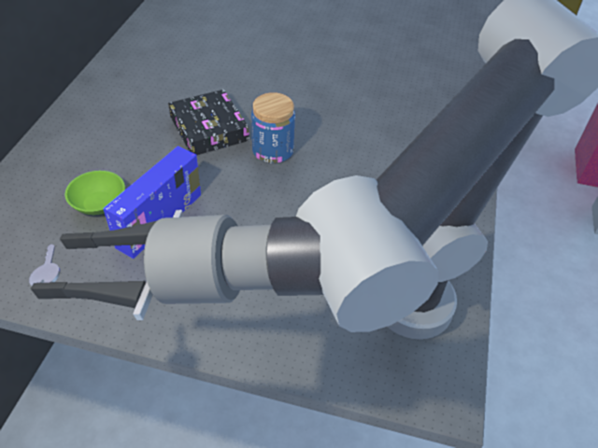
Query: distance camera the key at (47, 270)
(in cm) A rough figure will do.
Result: 55
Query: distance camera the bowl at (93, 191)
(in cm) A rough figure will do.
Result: 100
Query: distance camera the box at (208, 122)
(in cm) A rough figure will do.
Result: 109
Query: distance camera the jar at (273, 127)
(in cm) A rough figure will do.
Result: 101
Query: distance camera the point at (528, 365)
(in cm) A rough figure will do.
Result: 186
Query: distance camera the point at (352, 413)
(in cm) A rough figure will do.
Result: 78
